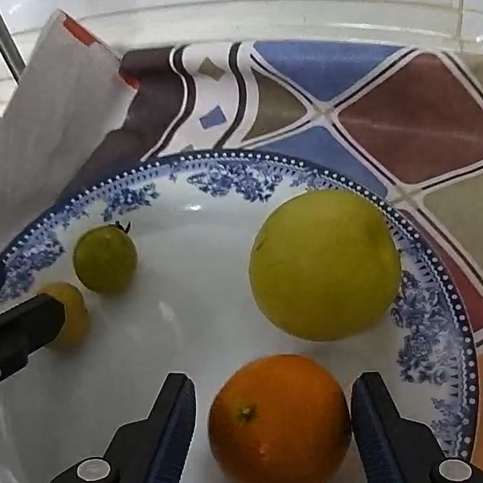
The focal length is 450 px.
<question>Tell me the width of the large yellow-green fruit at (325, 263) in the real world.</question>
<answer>4.8 centimetres</answer>
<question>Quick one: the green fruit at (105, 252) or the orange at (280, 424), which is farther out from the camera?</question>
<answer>The green fruit</answer>
